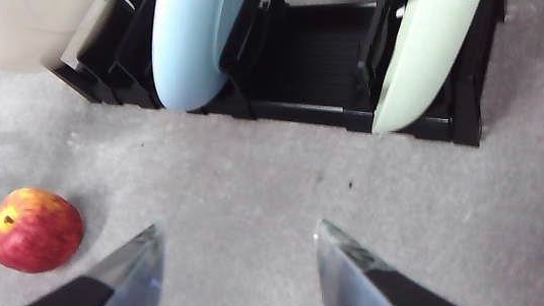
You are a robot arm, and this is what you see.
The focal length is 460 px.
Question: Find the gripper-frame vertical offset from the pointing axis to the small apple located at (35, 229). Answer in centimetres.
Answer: Down by 13.1 cm.

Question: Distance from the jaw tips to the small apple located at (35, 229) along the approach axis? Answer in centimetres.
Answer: Approximately 21.6 cm.

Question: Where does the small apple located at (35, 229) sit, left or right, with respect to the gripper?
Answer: left

